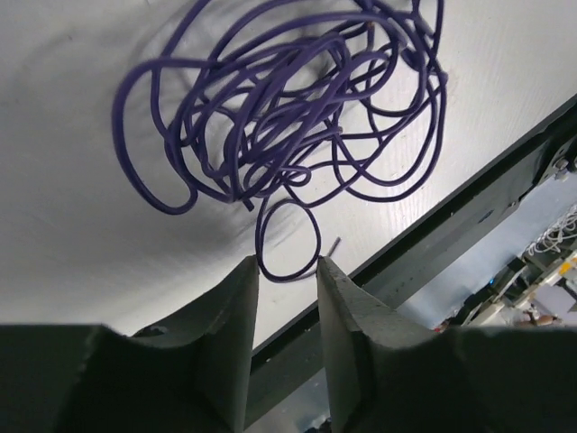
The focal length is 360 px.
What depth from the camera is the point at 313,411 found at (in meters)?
0.55

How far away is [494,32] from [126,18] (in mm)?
152

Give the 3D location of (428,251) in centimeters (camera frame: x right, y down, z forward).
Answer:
(12.5, 2.6, 32.0)

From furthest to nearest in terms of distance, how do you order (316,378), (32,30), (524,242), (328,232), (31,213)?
1. (524,242)
2. (316,378)
3. (328,232)
4. (31,213)
5. (32,30)

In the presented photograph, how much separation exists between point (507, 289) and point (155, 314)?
93.3 centimetres

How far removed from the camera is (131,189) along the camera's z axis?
4.02 inches

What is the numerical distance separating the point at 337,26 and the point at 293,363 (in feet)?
0.93

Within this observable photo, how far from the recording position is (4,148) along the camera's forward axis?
0.08 metres

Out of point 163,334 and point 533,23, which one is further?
point 533,23

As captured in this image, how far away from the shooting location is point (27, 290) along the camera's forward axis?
0.10m

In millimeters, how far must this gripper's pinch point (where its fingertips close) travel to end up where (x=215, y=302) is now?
60

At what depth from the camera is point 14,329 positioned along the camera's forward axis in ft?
0.11

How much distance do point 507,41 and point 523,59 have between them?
30 mm

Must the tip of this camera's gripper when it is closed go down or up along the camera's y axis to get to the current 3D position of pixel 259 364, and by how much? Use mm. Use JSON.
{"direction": "down", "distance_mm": 93}

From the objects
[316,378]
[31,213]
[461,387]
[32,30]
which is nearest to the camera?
[461,387]

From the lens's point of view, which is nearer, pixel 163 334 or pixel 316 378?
pixel 163 334

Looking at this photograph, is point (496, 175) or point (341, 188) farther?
point (496, 175)

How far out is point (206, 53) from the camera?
3.43 inches

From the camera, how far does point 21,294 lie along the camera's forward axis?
0.10m

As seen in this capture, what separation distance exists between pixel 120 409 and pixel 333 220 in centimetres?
15.6

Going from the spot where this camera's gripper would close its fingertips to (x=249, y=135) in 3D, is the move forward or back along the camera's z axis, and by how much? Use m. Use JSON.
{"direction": "back", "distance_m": 0.048}

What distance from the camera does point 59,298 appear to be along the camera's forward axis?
0.373ft

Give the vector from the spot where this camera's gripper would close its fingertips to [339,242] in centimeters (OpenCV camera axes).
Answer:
(3.0, -0.5, 5.8)

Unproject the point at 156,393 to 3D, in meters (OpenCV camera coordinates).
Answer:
(-0.017, 0.021, 0.044)

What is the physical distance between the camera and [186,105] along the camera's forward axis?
8.5cm

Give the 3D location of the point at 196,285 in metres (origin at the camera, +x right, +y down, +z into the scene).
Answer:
(-0.041, 0.027, 0.153)
